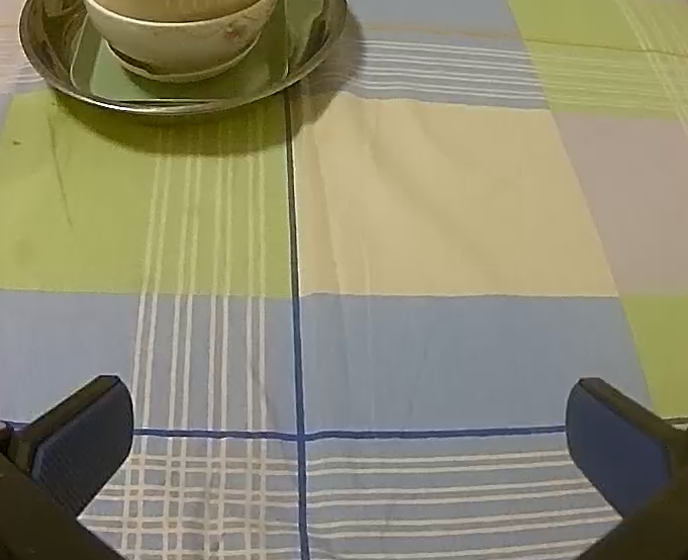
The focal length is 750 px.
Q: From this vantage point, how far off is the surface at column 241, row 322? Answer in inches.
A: 14.3
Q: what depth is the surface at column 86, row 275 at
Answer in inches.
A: 14.5
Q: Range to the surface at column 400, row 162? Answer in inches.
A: 16.9
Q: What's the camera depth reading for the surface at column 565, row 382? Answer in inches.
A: 14.0
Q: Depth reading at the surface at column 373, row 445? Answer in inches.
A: 13.0
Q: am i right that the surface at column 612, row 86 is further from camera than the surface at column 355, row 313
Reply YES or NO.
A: YES
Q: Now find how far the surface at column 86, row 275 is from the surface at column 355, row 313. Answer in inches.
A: 5.4
